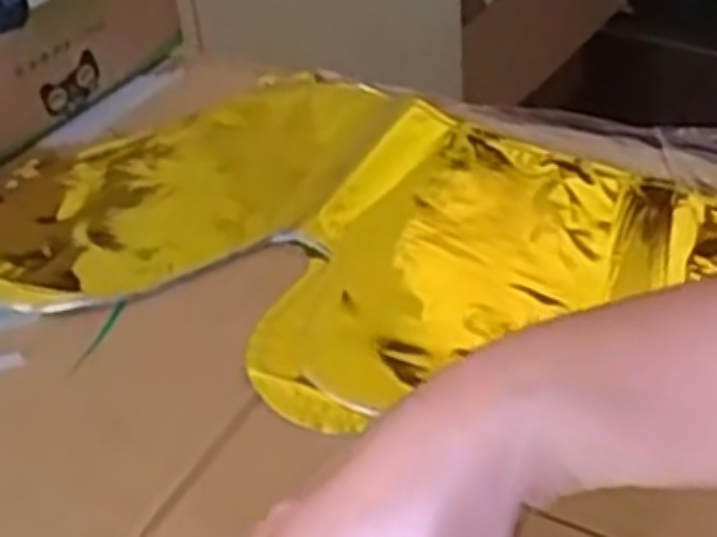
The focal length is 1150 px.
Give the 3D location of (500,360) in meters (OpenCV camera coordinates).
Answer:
(0.039, 0.025, 0.311)

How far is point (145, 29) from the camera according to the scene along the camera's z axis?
2.242ft

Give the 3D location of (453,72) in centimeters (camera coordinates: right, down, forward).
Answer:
(12.5, -25.7, 148.0)

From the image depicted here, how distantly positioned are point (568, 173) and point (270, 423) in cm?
20.5

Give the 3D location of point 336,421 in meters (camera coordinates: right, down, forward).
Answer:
(-0.008, 0.060, 0.458)

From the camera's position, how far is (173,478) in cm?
44.4

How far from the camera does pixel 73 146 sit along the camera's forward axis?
2.073ft

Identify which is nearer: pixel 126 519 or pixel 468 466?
pixel 468 466

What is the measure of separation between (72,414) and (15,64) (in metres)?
0.217

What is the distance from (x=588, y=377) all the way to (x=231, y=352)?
0.221 meters

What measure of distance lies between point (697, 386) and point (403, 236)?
265 millimetres

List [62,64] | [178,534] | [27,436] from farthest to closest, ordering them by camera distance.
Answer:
[62,64] → [27,436] → [178,534]

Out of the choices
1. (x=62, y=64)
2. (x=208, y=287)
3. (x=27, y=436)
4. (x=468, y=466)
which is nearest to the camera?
(x=468, y=466)

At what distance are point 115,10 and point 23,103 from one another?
0.256 feet

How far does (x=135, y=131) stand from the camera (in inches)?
24.96

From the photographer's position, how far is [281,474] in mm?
436

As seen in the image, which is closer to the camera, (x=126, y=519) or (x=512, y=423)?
(x=512, y=423)

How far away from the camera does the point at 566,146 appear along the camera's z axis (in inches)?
23.61

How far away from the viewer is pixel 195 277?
1.737ft

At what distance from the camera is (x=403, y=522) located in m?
0.294

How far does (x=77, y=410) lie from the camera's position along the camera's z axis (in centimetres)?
47.9

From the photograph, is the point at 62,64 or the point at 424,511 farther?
the point at 62,64

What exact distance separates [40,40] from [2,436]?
0.769ft
